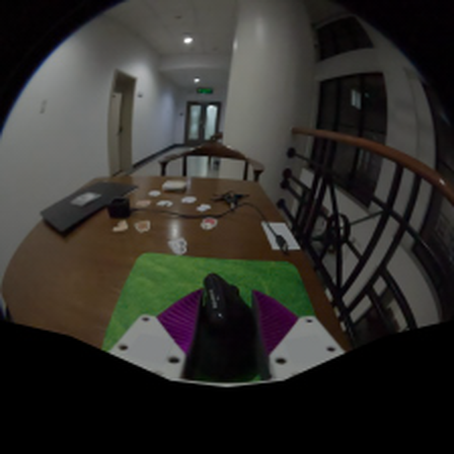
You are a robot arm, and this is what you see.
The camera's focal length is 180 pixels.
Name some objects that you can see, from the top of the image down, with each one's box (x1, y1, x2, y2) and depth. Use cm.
1. wooden chair: [158, 140, 263, 182]; 119.8 cm
2. paper sticker: [71, 193, 101, 207]; 38.5 cm
3. small black box: [107, 199, 132, 219]; 34.3 cm
4. black cable: [132, 203, 288, 253]; 33.2 cm
5. paper sticker: [201, 217, 217, 229]; 37.3 cm
6. white paper card: [261, 221, 300, 249]; 38.5 cm
7. paper sticker: [134, 221, 150, 233]; 33.7 cm
8. paper sticker: [114, 221, 128, 233]; 32.6 cm
9. paper sticker: [168, 237, 186, 255]; 29.9 cm
10. green mouse pad: [103, 253, 314, 351]; 22.1 cm

